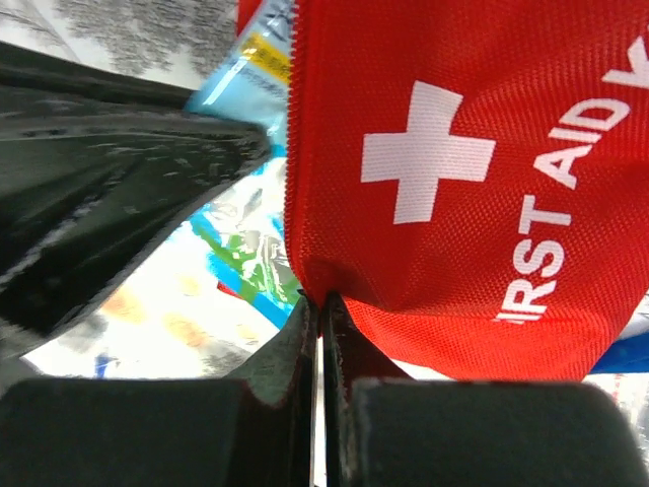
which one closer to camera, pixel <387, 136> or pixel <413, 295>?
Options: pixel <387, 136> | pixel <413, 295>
pixel <387, 136>
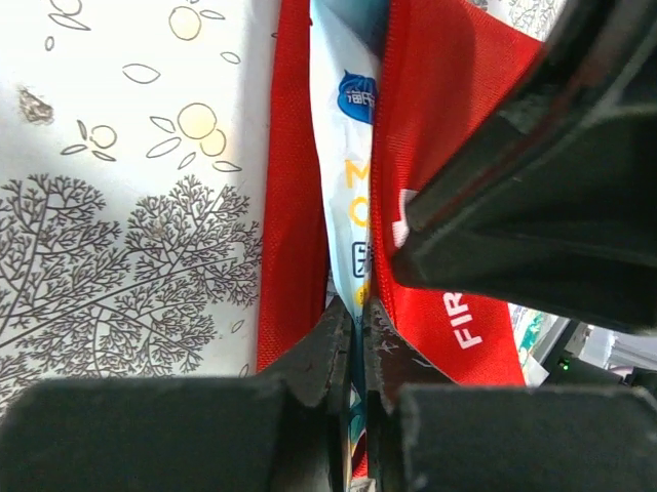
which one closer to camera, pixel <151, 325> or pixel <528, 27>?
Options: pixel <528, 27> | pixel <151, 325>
pixel <151, 325>
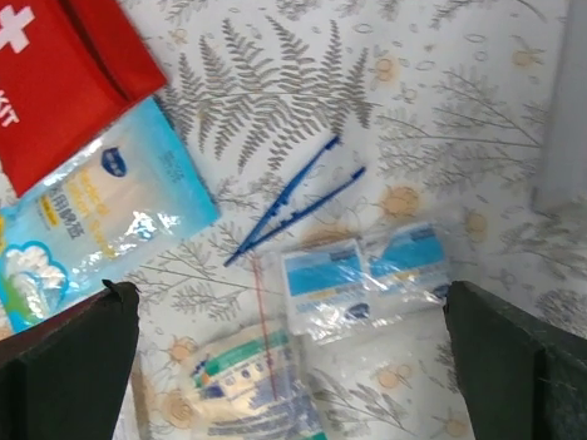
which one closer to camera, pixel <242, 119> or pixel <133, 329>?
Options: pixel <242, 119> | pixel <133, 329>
pixel <133, 329>
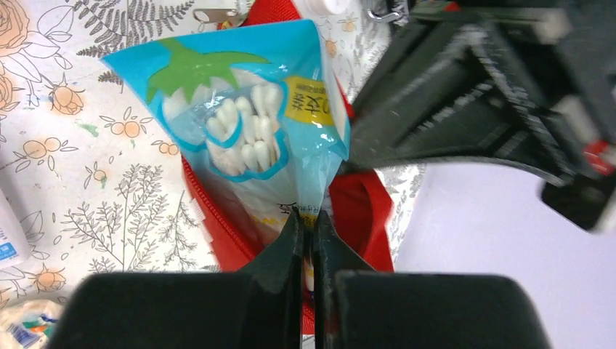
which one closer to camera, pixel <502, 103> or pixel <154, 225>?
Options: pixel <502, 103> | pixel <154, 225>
pixel <502, 103>
